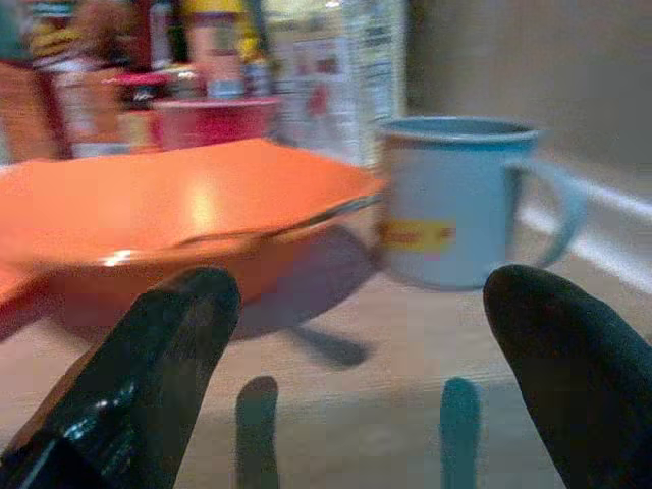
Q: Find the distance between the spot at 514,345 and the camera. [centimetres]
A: 8.9 cm
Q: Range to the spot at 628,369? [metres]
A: 0.060 m
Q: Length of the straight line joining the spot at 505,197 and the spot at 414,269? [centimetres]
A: 5.8 cm
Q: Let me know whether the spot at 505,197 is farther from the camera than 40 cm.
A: no
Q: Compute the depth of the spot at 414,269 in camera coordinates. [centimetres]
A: 21.8 cm
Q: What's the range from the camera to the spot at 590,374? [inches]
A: 2.6 in
